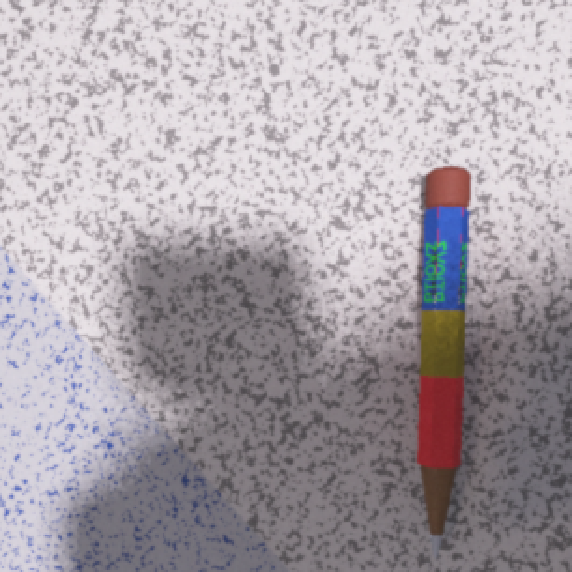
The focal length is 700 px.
1. How far away does the pencil at (443, 339) sit from the point where this was shot?
Around 16.8 cm.
2. Give me the range from the camera to the surface at (118, 380).
18.3 cm or so.
3. Q: distance between the surface at (156, 427) and the pencil at (443, 339)?
Looks like 7.8 cm.
4. Let me check the distance from the surface at (483, 445) to the surface at (118, 380).
Estimated: 9.6 cm.
5. How far off is the surface at (120, 543) from whoever took this picture?
18.0 cm from the camera.
6. Can you tell how far the surface at (471, 313) is from the camera?
Around 17.8 cm.
7. Find the depth of the surface at (156, 427).
That's 18.1 cm.
8. Check: the surface at (94, 311) nearer than 8 cm to camera?
no
